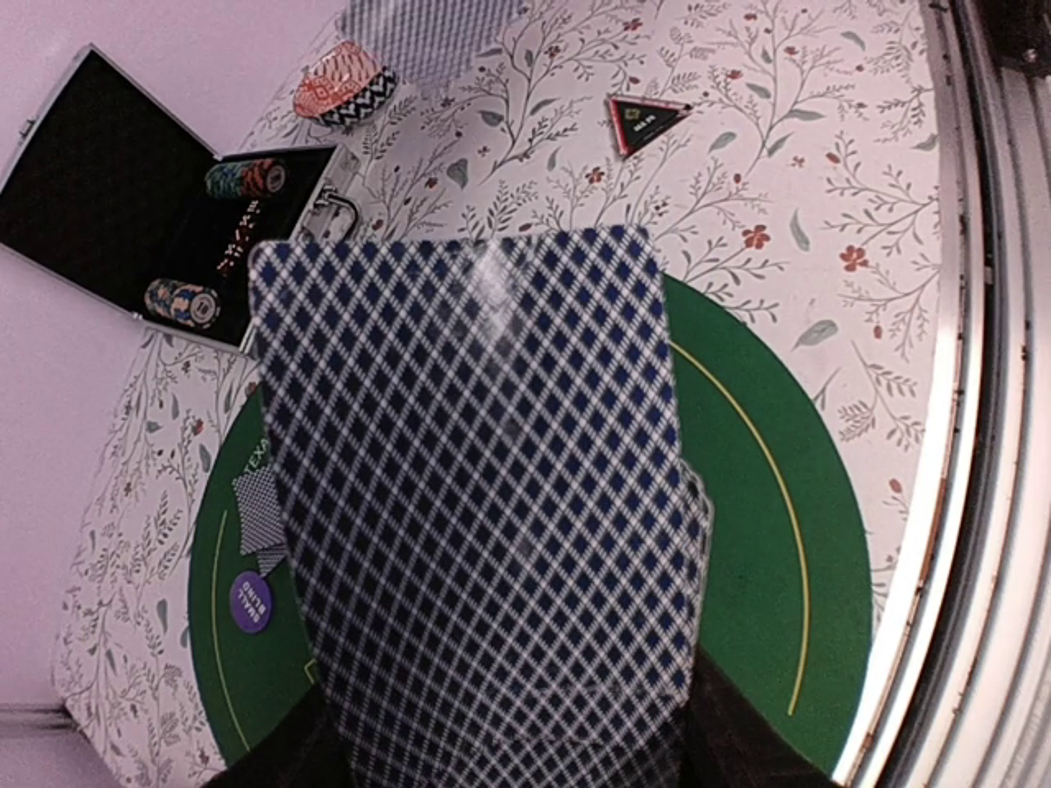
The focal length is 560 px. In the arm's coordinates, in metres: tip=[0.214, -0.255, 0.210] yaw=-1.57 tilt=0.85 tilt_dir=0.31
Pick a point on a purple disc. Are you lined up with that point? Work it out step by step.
Purple disc: pixel (250, 591)
Where the gripper would land if it went straight down: (523, 669)
Offset right in the image ≈ -0.286 m
Offset up in the image ≈ 0.000 m
Image right, in the arm's axes = (cos(yaw), sin(yaw)) = (cos(-1.57), sin(-1.57)) = (0.001, -1.000)
Image up, in the arm's axes = (-sin(yaw), cos(yaw)) = (1.000, 0.001)
Move = offset right * image right + offset up * image up = -0.286 * (0.001, -1.000) + 0.000 * (1.000, 0.001) = (0.000, 0.286) m
Target = tip + move = (0.214, -0.255) + (0.000, 0.286) = (0.214, 0.031) m
Distance to move = sqrt(0.000^2 + 0.286^2) = 0.286 m
Lined up (within 0.02 m)? 0.286 >= 0.02, so no
